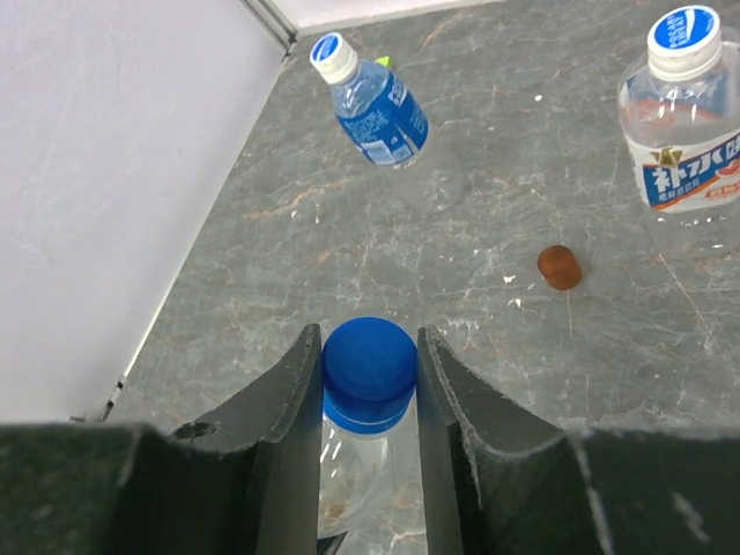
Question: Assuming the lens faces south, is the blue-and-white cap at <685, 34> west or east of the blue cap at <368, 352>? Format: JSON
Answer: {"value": "west"}

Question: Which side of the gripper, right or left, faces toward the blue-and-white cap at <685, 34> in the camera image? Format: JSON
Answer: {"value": "right"}

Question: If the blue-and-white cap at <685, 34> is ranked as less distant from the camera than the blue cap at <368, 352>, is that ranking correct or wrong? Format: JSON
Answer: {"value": "wrong"}

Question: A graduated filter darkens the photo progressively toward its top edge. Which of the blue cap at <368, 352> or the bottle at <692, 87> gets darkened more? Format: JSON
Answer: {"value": "the bottle"}

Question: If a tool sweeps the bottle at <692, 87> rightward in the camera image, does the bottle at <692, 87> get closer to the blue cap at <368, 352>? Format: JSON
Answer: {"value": "no"}

